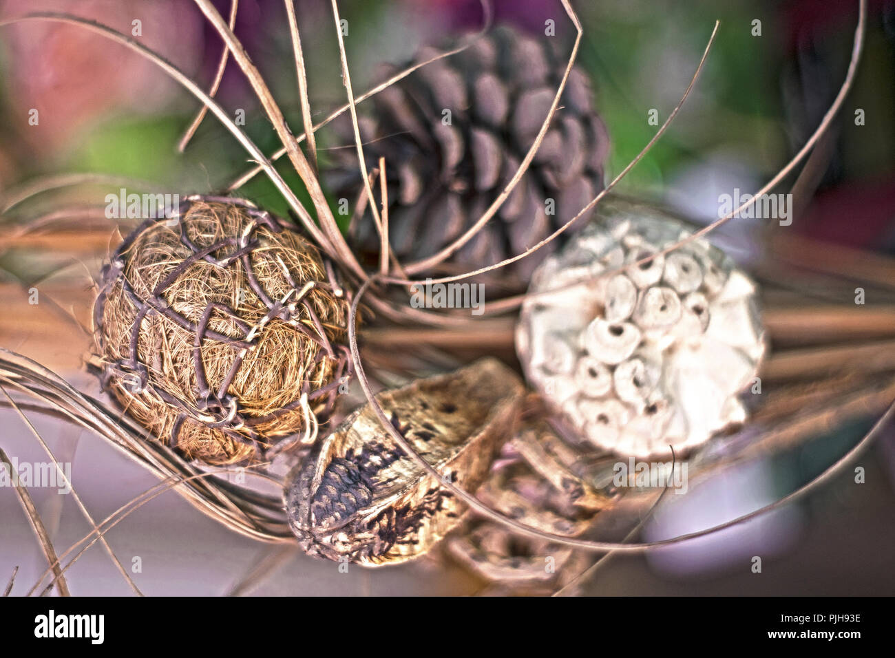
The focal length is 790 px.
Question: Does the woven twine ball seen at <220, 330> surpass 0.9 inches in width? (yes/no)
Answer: yes

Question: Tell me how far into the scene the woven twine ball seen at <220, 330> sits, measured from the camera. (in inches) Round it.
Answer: roughly 6 inches

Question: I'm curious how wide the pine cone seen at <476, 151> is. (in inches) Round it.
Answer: roughly 2 inches

